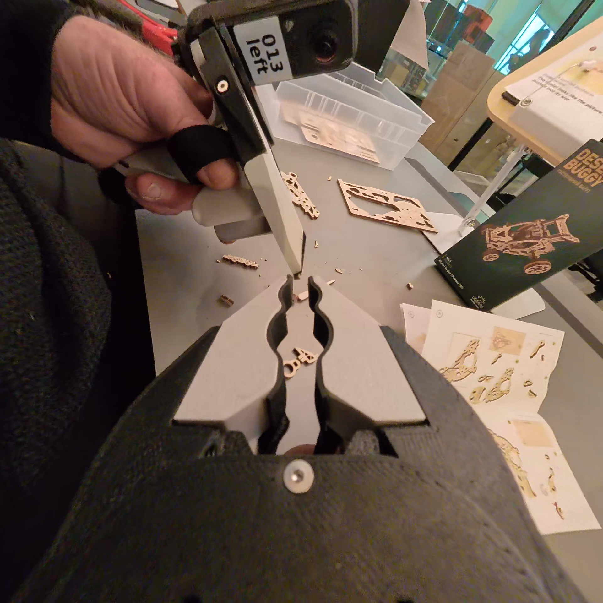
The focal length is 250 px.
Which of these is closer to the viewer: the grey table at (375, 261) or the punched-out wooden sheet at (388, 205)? grey table
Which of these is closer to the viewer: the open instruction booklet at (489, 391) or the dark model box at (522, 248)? open instruction booklet
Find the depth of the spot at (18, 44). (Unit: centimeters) 12.1
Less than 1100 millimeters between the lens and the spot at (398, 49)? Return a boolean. True
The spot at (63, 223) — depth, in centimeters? 12.0
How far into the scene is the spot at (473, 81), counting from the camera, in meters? 2.534
